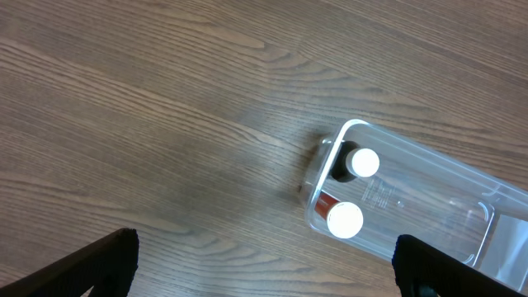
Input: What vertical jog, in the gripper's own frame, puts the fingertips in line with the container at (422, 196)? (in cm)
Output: down 16.9 centimetres
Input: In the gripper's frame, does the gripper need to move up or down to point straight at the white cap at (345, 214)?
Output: down
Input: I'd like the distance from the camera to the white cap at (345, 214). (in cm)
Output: 24.7 centimetres
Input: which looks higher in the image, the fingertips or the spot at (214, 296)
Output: the fingertips
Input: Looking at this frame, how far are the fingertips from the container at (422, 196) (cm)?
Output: 39.1 centimetres
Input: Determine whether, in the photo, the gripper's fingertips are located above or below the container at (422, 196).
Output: below
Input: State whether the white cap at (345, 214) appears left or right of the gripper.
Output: right
